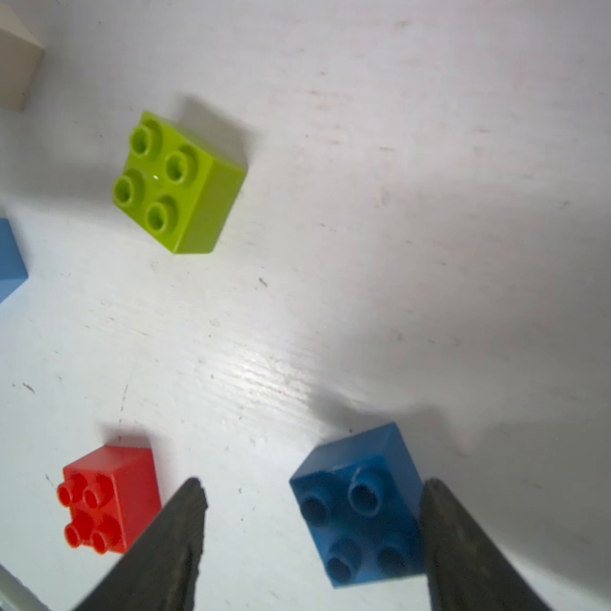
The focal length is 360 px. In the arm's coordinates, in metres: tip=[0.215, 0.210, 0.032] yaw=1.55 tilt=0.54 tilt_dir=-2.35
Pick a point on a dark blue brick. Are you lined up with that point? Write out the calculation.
Dark blue brick: at (356, 485)
Going straight down, the gripper lands at: (318, 481)
Error right in the image ≈ 0.012 m
Error up in the image ≈ 0.003 m
Image right, in the arm's axes = (cos(yaw), sin(yaw)) = (cos(1.55), sin(1.55)) = (0.021, 1.000)
Image up, in the arm's axes = (-sin(yaw), cos(yaw)) = (-1.000, 0.021)
Move = error right · image right + error up · image up = 0.012 · (0.021, 1.000) + 0.003 · (-1.000, 0.021) = (-0.003, 0.012) m
New position = tip + move = (0.215, 0.210) + (-0.003, 0.012) = (0.212, 0.222) m
Length of the move = √((-0.003)² + 0.012²) = 0.012 m
Lined up (within 0.02 m)? 0.012 < 0.02, so yes
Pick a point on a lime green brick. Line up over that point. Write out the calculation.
Lime green brick: at (177, 187)
Going straight down, the gripper lands at: (318, 481)
Error right in the image ≈ -0.045 m
Error up in the image ≈ 0.079 m
Image right, in the arm's axes = (cos(yaw), sin(yaw)) = (cos(1.55), sin(1.55)) = (0.021, 1.000)
Image up, in the arm's axes = (-sin(yaw), cos(yaw)) = (-1.000, 0.021)
Move = error right · image right + error up · image up = -0.045 · (0.021, 1.000) + 0.079 · (-1.000, 0.021) = (-0.080, -0.043) m
New position = tip + move = (0.215, 0.210) + (-0.080, -0.043) = (0.135, 0.167) m
Length of the move = √((-0.080)² + (-0.043)²) = 0.091 m
Lined up to begin with (within 0.02 m)? 0.091 ≥ 0.02, so no
